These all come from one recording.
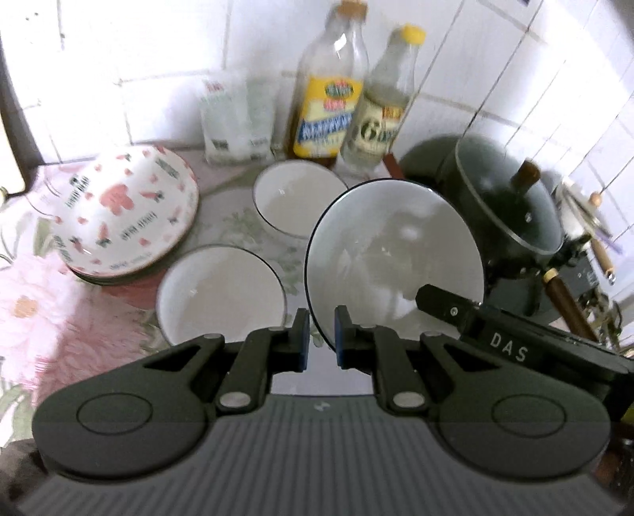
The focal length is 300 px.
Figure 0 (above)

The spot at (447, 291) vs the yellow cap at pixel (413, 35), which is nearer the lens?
The spot at (447, 291)
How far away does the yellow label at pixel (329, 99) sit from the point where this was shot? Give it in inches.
13.4 in
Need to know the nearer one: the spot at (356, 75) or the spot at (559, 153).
The spot at (356, 75)
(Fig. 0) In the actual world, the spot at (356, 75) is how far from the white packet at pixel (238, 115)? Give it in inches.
6.4 in
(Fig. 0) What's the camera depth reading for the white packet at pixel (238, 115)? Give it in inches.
14.0 in
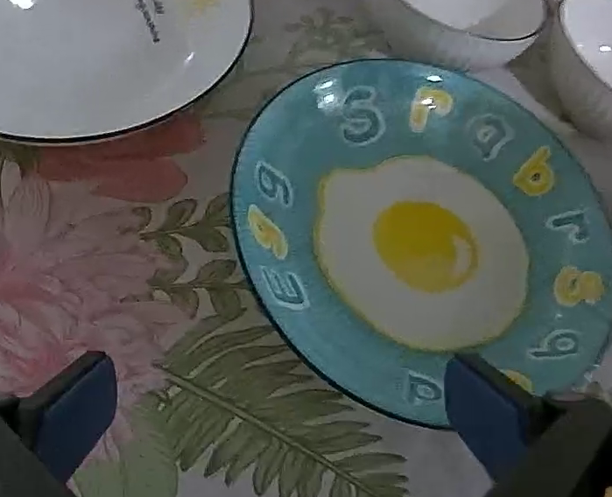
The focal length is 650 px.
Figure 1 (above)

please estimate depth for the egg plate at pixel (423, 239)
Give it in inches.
12.7 in
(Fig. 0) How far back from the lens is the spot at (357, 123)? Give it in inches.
16.2 in
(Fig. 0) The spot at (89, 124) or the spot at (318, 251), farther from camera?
The spot at (89, 124)
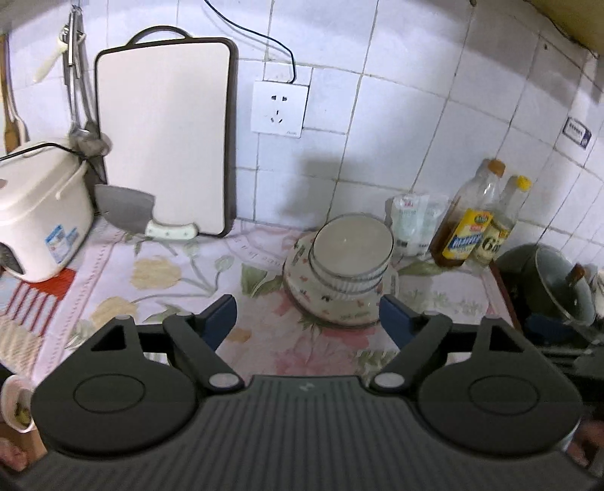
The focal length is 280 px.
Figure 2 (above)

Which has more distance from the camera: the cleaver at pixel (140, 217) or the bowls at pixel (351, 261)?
The cleaver
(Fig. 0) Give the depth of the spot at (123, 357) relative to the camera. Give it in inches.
9.5 in
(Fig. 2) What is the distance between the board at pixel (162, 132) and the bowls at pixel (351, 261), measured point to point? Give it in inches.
14.5 in
